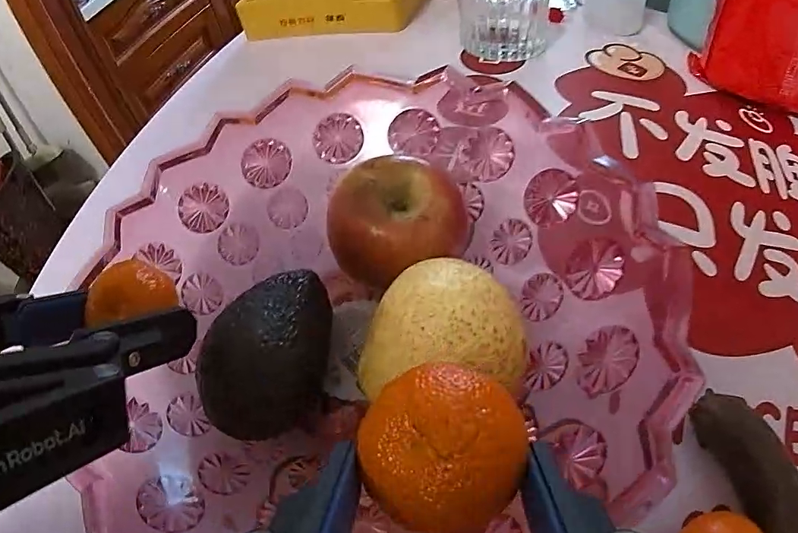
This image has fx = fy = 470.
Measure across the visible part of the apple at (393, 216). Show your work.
Real size: about 6.3 cm
Edge pixels: (329, 245), (458, 188)
Size in the image = sqrt((458 - 329)^2 + (245 - 188)^2) = 141 px
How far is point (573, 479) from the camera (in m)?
0.147
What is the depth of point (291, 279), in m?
0.195
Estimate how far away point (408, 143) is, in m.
0.239
